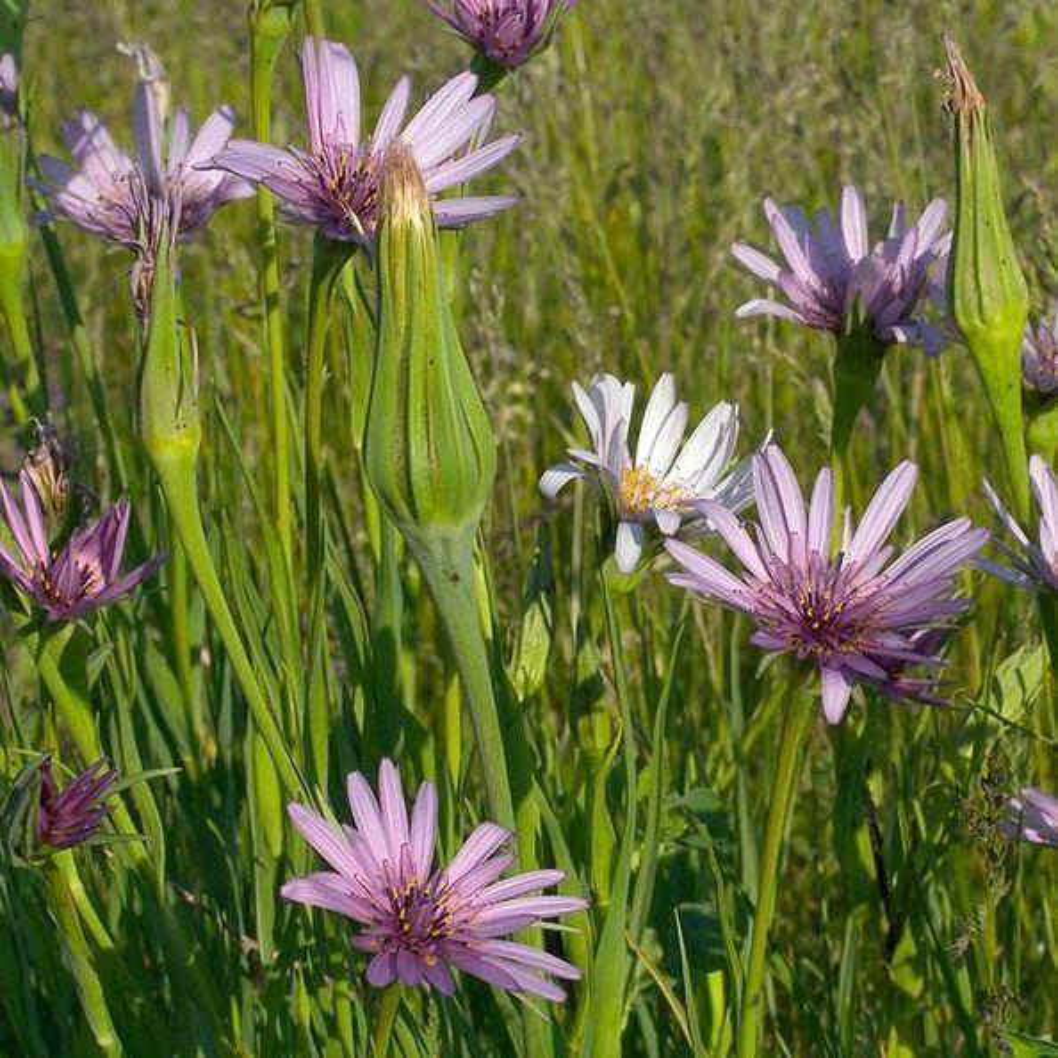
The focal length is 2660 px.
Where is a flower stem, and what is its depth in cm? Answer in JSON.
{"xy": [316, 471], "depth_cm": 50.6}
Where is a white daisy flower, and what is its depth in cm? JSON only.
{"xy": [654, 462], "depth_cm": 54.7}
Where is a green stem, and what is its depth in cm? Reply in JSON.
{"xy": [218, 610], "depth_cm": 45.1}
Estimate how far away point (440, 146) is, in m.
0.512
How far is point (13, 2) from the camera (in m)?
0.557
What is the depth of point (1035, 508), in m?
0.483
